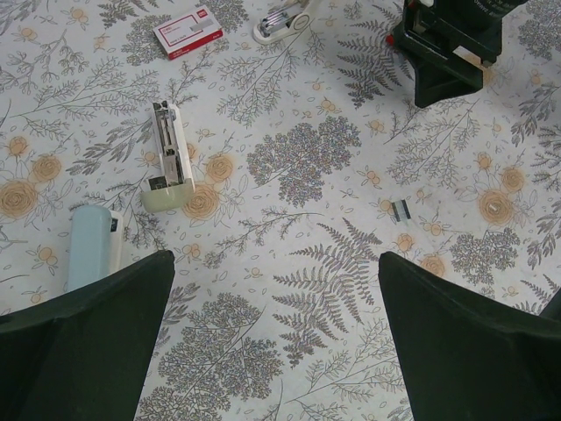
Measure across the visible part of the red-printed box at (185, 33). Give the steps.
True size ≈ 6.9 cm
Endpoints: (161, 45), (216, 19)
Size in the image = √((216 − 161)² + (45 − 19)²) = 61 px
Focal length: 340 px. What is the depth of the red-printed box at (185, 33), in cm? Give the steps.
Distance = focal length × true size / size in the image = 340 × 6.9 / 61 = 38.5 cm
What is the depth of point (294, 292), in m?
0.34
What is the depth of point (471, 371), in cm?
7.8
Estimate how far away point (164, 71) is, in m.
0.38
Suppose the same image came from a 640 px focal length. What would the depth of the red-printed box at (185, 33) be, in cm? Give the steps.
Distance = focal length × true size / size in the image = 640 × 6.9 / 61 = 72.4 cm
